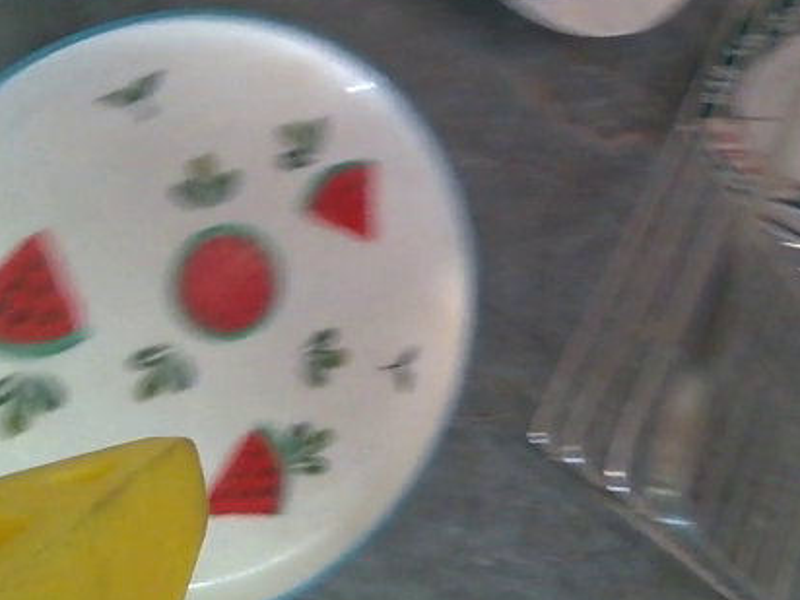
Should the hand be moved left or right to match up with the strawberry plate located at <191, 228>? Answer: left
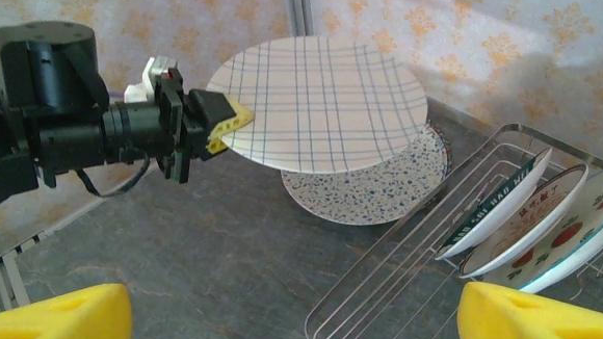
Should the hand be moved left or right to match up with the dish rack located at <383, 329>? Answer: right
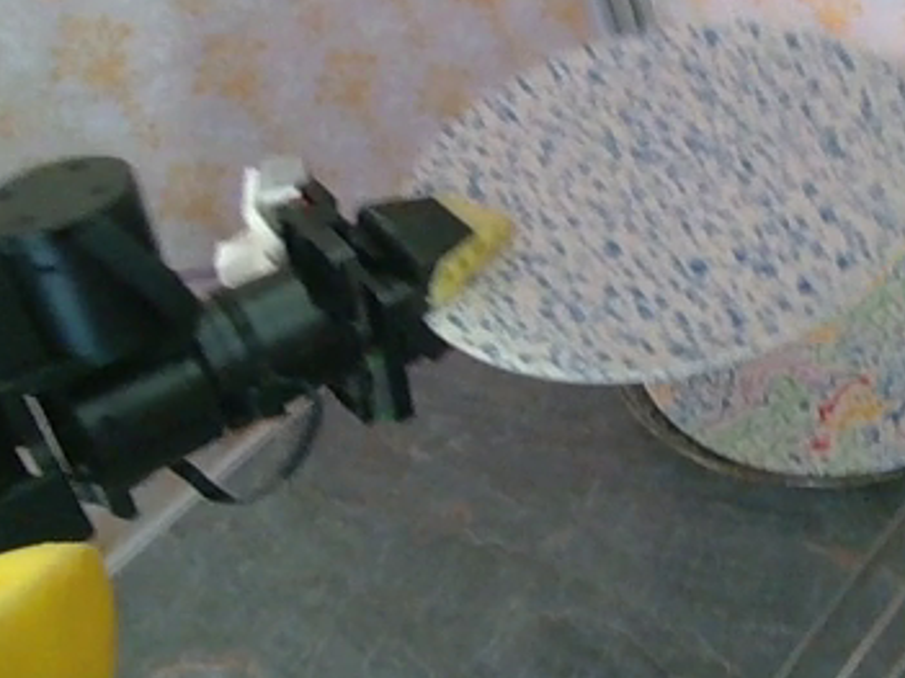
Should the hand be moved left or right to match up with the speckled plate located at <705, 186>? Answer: right
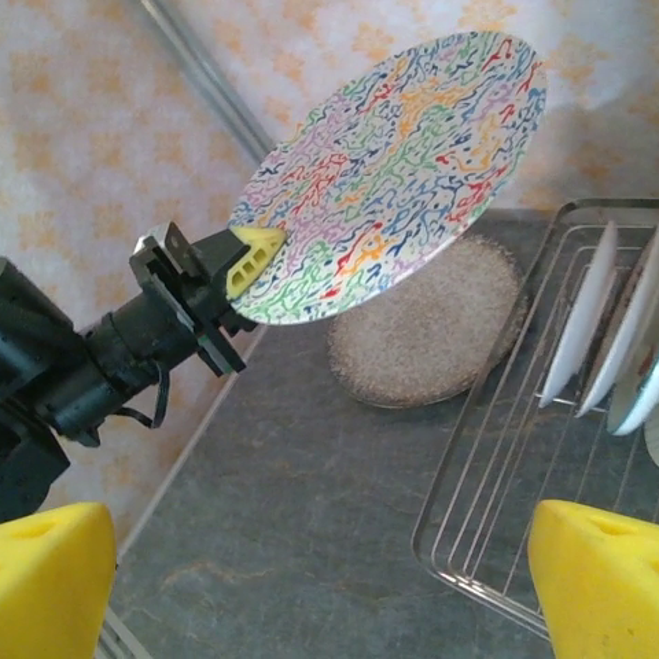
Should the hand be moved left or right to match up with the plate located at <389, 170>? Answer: right
